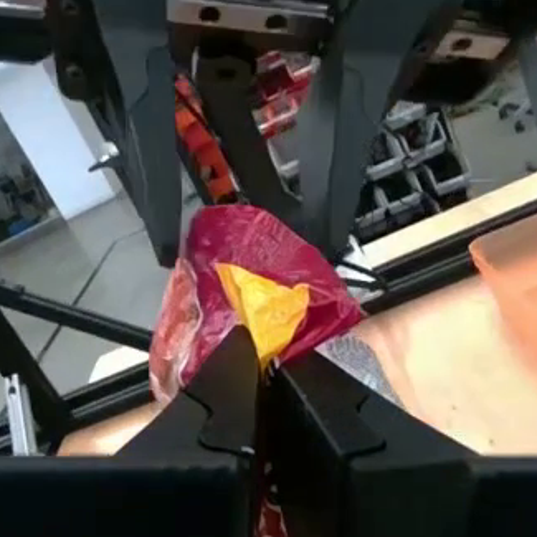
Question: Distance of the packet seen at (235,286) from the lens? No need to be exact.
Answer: 10 centimetres

